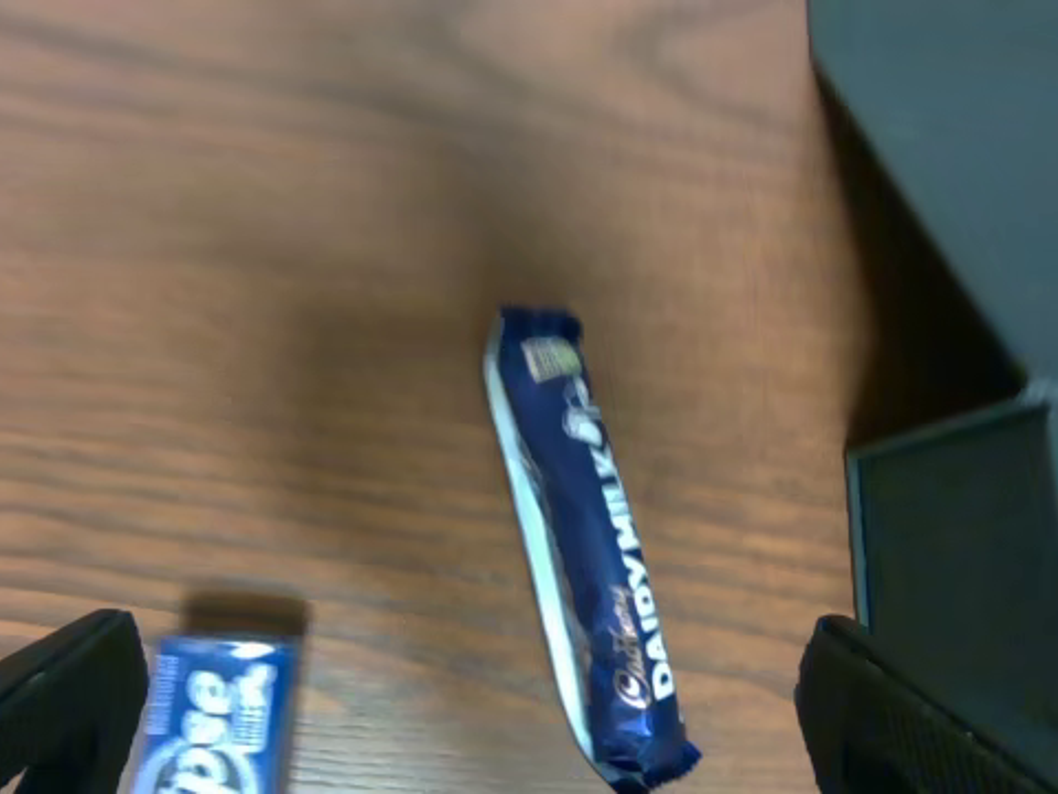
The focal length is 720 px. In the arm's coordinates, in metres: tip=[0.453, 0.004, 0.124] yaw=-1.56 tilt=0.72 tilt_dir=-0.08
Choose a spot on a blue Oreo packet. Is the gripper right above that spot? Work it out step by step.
Blue Oreo packet: at (223, 676)
Going straight down, the gripper lands at: (429, 616)
Gap right in the picture ~ -0.057 m
Gap up in the picture ~ -0.015 m
Picture right, in the arm's axes = (cos(yaw), sin(yaw)) = (cos(-1.56), sin(-1.56)) = (0.011, -1.000)
Picture up, in the arm's axes = (-sin(yaw), cos(yaw)) = (1.000, 0.011)
Move = gap right * picture right + gap up * picture up = -0.057 * (0.011, -1.000) + (-0.015) * (1.000, 0.011) = (-0.016, 0.057) m
Target = tip + move = (0.453, 0.004) + (-0.016, 0.057) = (0.437, 0.061) m
Length of the move = sqrt((-0.016)**2 + 0.057**2) = 0.059 m
Lined up (within 0.02 m)? 0.059 >= 0.02, so no
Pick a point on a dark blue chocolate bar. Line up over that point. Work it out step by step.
Dark blue chocolate bar: at (609, 660)
Going straight down, the gripper lands at: (429, 616)
Gap right in the picture ~ 0.050 m
Gap up in the picture ~ -0.012 m
Picture right, in the arm's axes = (cos(yaw), sin(yaw)) = (cos(-1.56), sin(-1.56)) = (0.011, -1.000)
Picture up, in the arm's axes = (-sin(yaw), cos(yaw)) = (1.000, 0.011)
Move = gap right * picture right + gap up * picture up = 0.050 * (0.011, -1.000) + (-0.012) * (1.000, 0.011) = (-0.011, -0.050) m
Target = tip + move = (0.453, 0.004) + (-0.011, -0.050) = (0.442, -0.046) m
Length of the move = sqrt((-0.011)**2 + (-0.050)**2) = 0.051 m
Lined up to begin with (within 0.02 m)? 0.051 >= 0.02, so no
